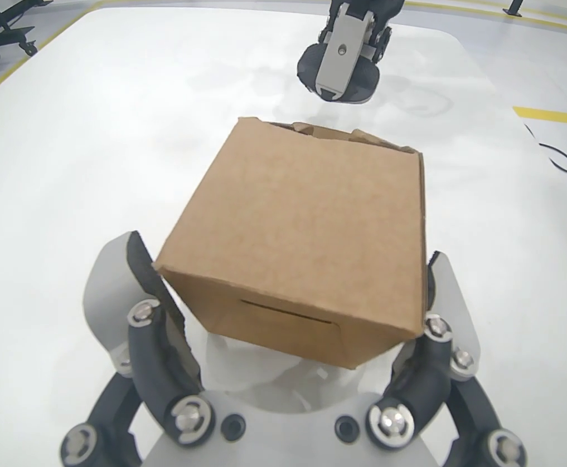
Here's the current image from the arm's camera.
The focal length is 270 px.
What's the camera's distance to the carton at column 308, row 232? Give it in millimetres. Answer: about 86 mm
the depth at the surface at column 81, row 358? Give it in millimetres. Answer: about 136 mm
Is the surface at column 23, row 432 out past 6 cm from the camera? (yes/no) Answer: yes
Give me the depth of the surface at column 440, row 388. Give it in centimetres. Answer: about 6.5 cm
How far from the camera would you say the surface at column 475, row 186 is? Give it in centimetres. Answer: about 21.7 cm
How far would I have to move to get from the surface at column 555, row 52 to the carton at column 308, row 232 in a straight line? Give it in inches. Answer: about 116.3 in
